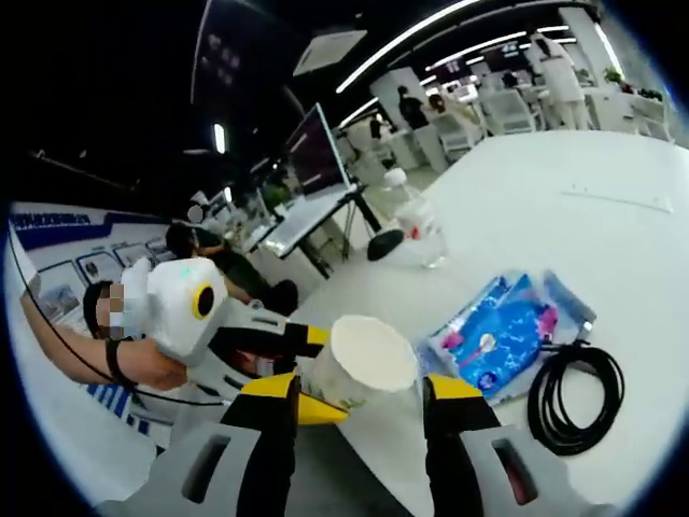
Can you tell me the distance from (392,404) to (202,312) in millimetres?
223

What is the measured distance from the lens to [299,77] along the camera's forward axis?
2960 mm

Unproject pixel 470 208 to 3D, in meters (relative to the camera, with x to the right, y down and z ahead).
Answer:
(0.266, -0.139, 0.466)

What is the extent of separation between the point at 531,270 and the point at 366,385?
0.923ft

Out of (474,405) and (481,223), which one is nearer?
(474,405)

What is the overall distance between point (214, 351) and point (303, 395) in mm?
82

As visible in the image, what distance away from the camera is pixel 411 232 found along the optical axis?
0.354 m

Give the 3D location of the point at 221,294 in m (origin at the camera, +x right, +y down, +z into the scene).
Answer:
(-0.108, 0.021, 0.160)

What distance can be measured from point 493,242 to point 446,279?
11.2cm

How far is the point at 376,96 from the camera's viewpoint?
3.738 m

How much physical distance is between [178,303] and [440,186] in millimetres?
725

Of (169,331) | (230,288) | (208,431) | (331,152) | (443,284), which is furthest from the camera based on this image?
(230,288)

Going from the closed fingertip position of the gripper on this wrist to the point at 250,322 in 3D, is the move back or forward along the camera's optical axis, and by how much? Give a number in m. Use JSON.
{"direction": "forward", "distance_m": 0.061}

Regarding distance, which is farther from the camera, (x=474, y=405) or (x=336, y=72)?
(x=336, y=72)

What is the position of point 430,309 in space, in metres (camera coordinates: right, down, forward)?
(0.110, 0.060, 0.319)

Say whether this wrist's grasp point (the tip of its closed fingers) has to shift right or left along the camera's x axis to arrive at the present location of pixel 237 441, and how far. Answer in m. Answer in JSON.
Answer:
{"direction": "left", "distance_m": 0.049}

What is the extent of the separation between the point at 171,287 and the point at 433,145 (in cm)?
354.6

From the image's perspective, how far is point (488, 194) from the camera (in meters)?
0.469

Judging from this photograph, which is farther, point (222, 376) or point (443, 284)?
point (443, 284)

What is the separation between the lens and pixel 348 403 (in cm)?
14.5

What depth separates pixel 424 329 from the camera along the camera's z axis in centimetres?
29.8

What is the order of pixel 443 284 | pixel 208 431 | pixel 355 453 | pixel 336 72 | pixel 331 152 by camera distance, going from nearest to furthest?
pixel 208 431, pixel 355 453, pixel 443 284, pixel 331 152, pixel 336 72

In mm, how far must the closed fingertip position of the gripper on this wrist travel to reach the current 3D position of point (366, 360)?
13

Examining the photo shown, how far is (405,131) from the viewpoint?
3277 millimetres

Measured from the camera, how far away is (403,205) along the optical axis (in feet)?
1.100

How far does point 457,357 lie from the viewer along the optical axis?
195 millimetres

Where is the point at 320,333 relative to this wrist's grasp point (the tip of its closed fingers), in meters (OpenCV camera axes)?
(-0.043, 0.004, 0.073)
